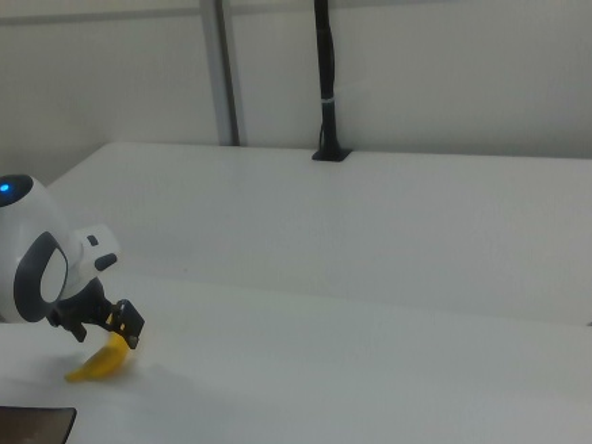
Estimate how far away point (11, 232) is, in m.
0.977
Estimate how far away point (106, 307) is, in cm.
118.0
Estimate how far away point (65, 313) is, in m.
1.152
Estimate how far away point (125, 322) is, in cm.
118.0
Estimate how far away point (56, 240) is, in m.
1.038
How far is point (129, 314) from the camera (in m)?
1.187
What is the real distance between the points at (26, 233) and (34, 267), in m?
0.045
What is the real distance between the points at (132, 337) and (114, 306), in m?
0.071
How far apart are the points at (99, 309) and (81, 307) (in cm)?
3.4
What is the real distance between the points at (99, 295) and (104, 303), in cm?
2.0
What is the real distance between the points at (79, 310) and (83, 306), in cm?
0.9
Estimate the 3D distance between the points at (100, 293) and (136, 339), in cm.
10.6
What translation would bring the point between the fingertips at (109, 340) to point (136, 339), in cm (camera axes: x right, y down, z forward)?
4.6, -0.3, -3.7
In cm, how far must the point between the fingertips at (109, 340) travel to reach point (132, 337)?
6.2
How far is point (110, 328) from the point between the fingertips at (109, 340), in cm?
7.9
